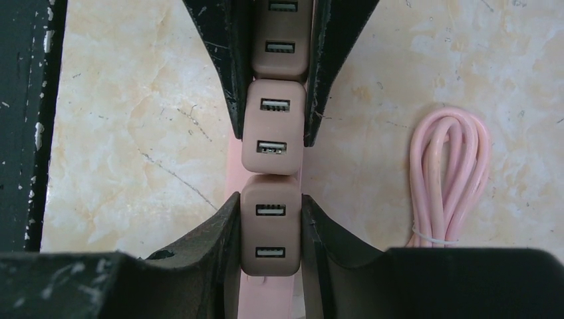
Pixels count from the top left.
The range from the camera to the surface at <396, 182> is 8.2 inches.
Seen from the camera, of the surface at <307, 258> and the surface at <434, 193> the further one is the surface at <434, 193>.
The distance from the camera to the surface at <435, 135> is 8.2 inches.
The surface at <312, 161> and the surface at <307, 258> sit about 3.8 inches from each other.
The distance from the camera to the surface at <352, 61> is 7.9 inches.
